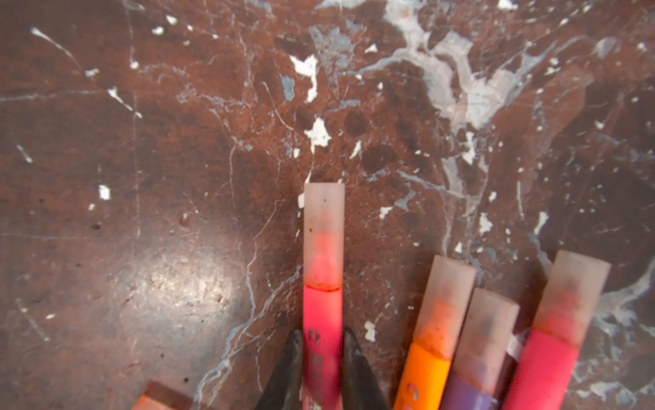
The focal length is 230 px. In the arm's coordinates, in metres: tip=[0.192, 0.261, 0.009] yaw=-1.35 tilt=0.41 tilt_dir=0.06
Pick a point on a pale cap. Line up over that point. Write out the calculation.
Pale cap: pixel (324, 228)
Going straight down, the gripper lands at: (316, 338)
Error right in the picture ≈ 0.002 m
Error up in the picture ≈ 0.045 m
Picture right, in the arm's axes = (cos(yaw), sin(yaw)) = (cos(-1.35), sin(-1.35)) = (0.219, -0.976)
Picture up, in the arm's axes = (-sin(yaw), cos(yaw)) = (0.976, 0.219)
Move = error right * picture right + error up * picture up = 0.002 * (0.219, -0.976) + 0.045 * (0.976, 0.219) = (0.044, 0.008) m
New position = tip + move = (0.192, 0.261) + (0.044, 0.008) = (0.236, 0.269) m
Distance to move = sqrt(0.044^2 + 0.008^2) = 0.045 m
Lined up already (within 0.02 m)? 0.045 >= 0.02, so no
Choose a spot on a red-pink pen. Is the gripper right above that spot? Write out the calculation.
Red-pink pen: pixel (323, 311)
Going straight down, the gripper lands at: (316, 338)
Error right in the picture ≈ 0.002 m
Error up in the picture ≈ 0.016 m
Picture right, in the arm's axes = (cos(yaw), sin(yaw)) = (cos(-1.35), sin(-1.35)) = (0.219, -0.976)
Picture up, in the arm's axes = (-sin(yaw), cos(yaw)) = (0.976, 0.219)
Move = error right * picture right + error up * picture up = 0.002 * (0.219, -0.976) + 0.016 * (0.976, 0.219) = (0.016, 0.002) m
New position = tip + move = (0.192, 0.261) + (0.016, 0.002) = (0.208, 0.263) m
Distance to move = sqrt(0.016^2 + 0.002^2) = 0.016 m
Lined up (within 0.02 m)? 0.016 < 0.02, so yes
